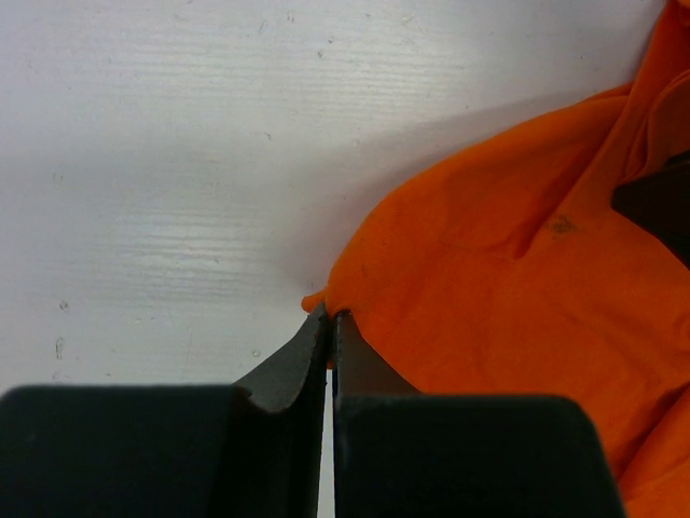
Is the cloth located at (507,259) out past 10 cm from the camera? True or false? True.
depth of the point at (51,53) Approximately 16.7 cm.
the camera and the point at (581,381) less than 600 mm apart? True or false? True.
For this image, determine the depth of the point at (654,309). Approximately 22.5 cm.
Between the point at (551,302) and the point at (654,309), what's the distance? Approximately 6.0 cm.
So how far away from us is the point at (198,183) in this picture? Approximately 18.7 cm.
